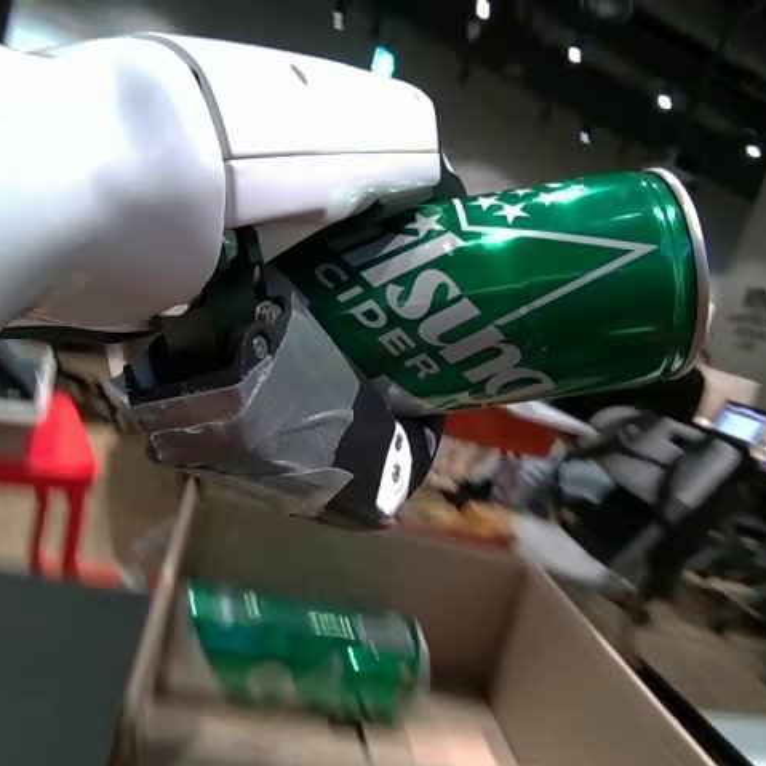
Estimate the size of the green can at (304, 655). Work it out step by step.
Real span ≈ 13.3 cm
Opposite edges: (177, 636), (427, 674)
Span in the image = sqrt((427 - 177)^2 + (674 - 636)^2) = 253 px
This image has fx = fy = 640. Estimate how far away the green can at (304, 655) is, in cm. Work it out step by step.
Depth = focal length * real span / span in the image = 640 * 13.3 / 253 = 33.6 cm
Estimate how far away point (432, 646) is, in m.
0.39
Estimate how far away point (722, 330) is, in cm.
533.5
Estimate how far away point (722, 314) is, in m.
5.36
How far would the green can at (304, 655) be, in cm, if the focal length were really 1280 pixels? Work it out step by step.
Depth = focal length * real span / span in the image = 1280 * 13.3 / 253 = 67.3 cm
